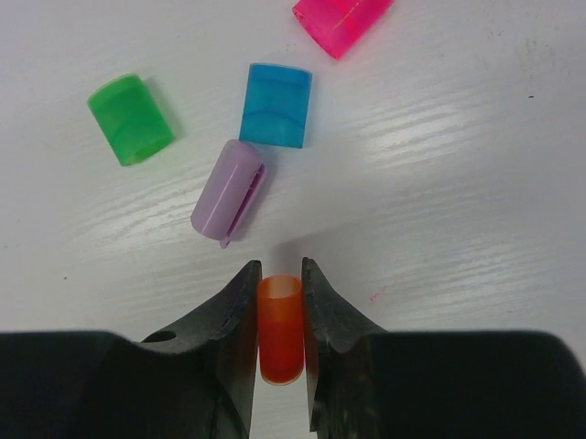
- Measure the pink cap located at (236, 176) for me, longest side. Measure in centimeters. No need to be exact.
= 4
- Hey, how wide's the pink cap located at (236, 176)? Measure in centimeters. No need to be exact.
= 2
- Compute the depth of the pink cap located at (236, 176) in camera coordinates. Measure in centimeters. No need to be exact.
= 14
